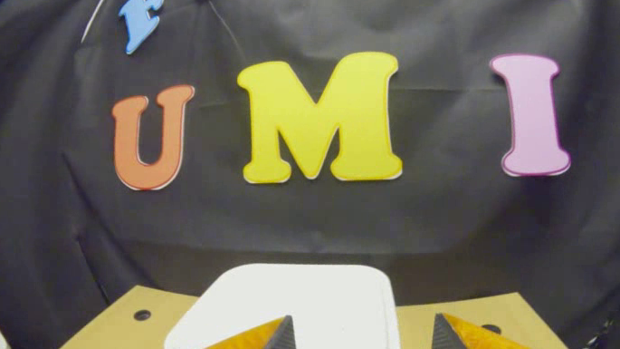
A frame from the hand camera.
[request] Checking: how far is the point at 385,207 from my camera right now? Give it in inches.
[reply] About 22.0 inches.
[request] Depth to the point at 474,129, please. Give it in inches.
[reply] About 19.6 inches.
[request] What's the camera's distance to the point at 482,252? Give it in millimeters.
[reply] About 521 millimeters.
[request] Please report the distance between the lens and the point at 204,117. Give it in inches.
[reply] About 25.1 inches.
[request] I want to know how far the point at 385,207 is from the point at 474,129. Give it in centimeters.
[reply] About 25.6 centimeters.
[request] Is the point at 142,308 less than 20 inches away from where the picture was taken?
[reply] No.
